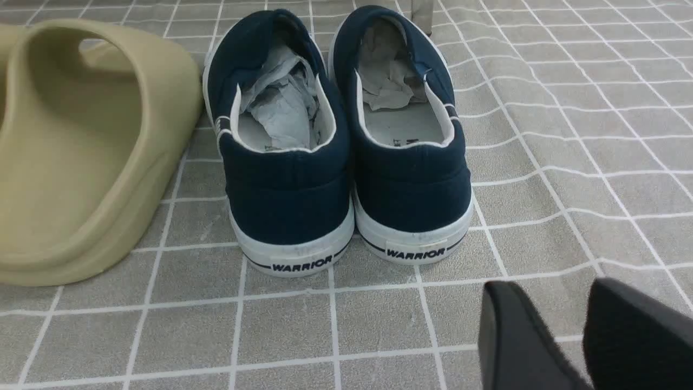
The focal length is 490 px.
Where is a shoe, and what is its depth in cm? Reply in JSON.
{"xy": [388, 72], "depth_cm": 34.8}
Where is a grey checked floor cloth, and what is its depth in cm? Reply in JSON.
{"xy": [571, 68], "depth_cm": 44.1}
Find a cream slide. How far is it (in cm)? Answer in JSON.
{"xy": [104, 101], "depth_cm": 37.4}
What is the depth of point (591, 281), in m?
0.266
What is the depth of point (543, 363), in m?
0.075
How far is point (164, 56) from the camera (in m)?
0.350
